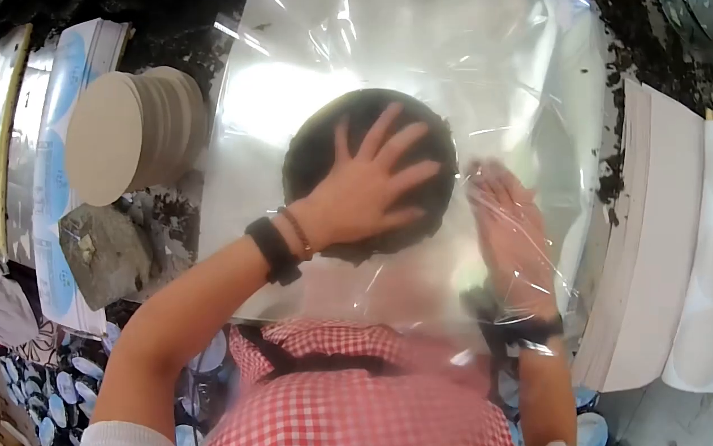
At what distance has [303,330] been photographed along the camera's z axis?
39.4 centimetres

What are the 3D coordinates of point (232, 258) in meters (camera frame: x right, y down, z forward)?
(-0.110, 0.030, 0.293)

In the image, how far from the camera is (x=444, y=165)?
0.34 meters

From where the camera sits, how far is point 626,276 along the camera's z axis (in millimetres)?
404

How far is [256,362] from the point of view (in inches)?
15.22

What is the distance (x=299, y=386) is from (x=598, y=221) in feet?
1.48

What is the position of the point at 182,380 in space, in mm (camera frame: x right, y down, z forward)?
(-480, 404, 780)

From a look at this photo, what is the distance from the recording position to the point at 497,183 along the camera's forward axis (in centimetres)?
37.6

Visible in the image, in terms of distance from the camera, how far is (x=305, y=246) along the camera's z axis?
1.034 ft

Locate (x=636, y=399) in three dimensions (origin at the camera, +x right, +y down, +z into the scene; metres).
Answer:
(0.769, 0.490, 0.641)

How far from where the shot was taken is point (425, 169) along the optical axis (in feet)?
1.11

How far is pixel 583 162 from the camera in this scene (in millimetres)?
418

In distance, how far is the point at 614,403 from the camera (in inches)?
27.97
